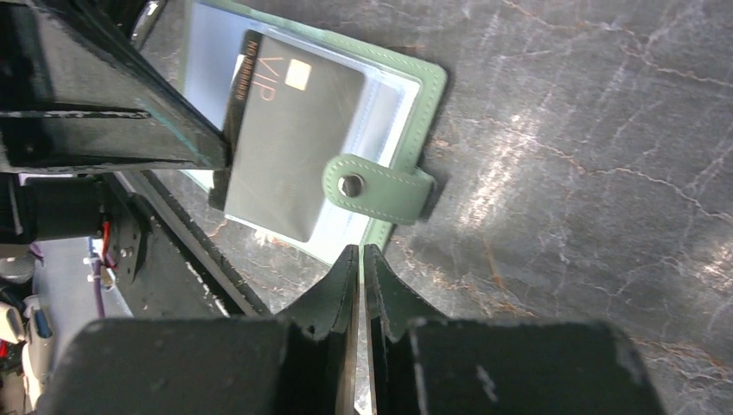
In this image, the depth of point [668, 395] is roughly 11.2 cm.
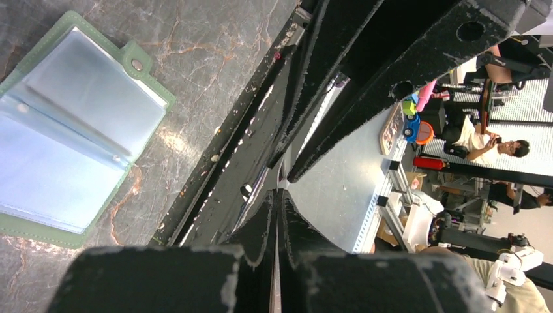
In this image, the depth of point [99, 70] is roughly 22.5 cm.
